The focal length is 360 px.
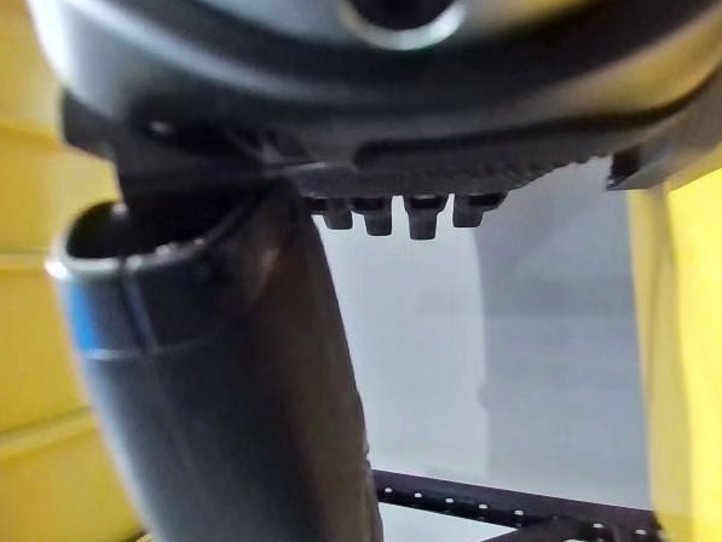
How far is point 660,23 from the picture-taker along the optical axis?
0.146ft

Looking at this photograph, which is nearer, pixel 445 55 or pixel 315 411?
pixel 445 55

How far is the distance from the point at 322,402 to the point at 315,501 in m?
0.019

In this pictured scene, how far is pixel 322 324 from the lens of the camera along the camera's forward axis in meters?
0.071

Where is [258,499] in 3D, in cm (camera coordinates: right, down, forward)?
(-1.8, 4.0, 6.4)

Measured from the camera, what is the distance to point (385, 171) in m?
0.065

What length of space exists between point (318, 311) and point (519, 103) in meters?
0.047

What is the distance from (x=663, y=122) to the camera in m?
0.060

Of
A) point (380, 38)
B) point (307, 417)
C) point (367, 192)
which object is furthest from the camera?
point (367, 192)

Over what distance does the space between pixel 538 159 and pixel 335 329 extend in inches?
1.94

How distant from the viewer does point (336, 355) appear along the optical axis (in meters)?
0.077

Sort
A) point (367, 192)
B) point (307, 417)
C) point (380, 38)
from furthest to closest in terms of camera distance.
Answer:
point (367, 192), point (307, 417), point (380, 38)

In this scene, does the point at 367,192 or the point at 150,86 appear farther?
the point at 367,192

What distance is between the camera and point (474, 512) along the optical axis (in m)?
0.573

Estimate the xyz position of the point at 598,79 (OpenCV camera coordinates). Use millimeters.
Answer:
(31, -25, 48)

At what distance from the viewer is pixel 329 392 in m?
0.072

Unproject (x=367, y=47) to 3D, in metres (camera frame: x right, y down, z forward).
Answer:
(0.001, -0.027, 0.046)

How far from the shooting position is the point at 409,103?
5.0 cm

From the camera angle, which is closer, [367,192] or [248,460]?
[248,460]

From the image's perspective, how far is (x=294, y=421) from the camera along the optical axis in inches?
2.50

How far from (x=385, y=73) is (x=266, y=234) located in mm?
29

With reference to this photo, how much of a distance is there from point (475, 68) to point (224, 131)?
0.036 metres

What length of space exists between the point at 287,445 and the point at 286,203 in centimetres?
4.1
